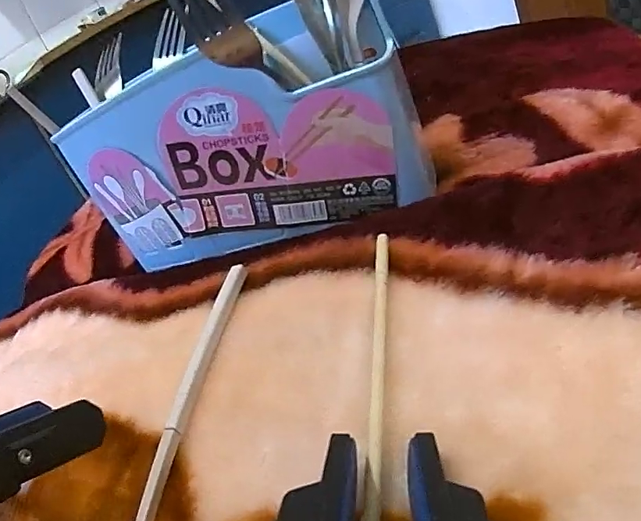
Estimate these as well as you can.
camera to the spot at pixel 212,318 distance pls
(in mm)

200 mm

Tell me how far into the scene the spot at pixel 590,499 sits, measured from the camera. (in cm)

8.9 cm

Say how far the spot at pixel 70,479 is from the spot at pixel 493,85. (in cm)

33.7 cm

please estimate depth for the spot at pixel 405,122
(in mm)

211 mm

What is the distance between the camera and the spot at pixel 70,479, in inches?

6.7 in

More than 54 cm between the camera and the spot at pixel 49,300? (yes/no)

no

